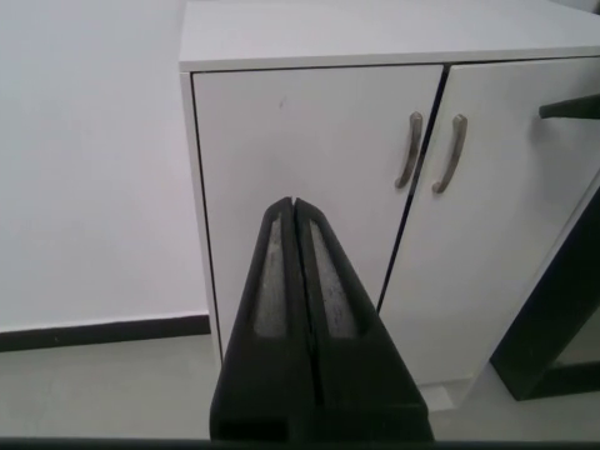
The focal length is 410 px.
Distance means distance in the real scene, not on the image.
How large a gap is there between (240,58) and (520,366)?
2.743 ft

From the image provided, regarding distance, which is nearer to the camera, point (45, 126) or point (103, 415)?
point (45, 126)

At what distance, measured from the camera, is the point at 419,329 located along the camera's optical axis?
2.133 feet

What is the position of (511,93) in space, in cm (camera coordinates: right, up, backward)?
(20.1, 12.6, -41.4)

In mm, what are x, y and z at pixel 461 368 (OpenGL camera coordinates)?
(286, -256, -757)

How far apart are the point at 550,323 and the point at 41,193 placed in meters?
0.922

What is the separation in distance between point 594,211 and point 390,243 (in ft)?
1.259

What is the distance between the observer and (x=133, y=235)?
29.03 inches

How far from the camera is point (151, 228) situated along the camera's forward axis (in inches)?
28.97

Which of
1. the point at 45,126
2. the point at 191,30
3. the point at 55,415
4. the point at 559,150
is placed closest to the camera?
the point at 191,30

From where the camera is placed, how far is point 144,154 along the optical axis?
644mm

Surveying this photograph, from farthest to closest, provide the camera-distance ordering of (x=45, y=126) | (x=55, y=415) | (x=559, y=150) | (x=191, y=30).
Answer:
(x=55, y=415) > (x=45, y=126) > (x=559, y=150) > (x=191, y=30)

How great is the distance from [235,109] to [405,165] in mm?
191

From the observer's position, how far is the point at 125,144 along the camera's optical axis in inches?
24.70

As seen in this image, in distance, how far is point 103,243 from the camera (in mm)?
734

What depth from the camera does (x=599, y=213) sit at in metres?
0.675

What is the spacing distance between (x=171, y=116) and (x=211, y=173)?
0.926 feet

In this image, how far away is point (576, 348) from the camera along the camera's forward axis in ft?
2.556

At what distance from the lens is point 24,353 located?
85.9 cm

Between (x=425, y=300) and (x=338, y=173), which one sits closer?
(x=338, y=173)

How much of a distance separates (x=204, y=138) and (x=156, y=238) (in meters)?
0.444

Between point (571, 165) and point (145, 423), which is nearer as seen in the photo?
point (571, 165)

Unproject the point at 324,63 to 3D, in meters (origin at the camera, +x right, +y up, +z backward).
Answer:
(0.019, 0.136, -0.349)
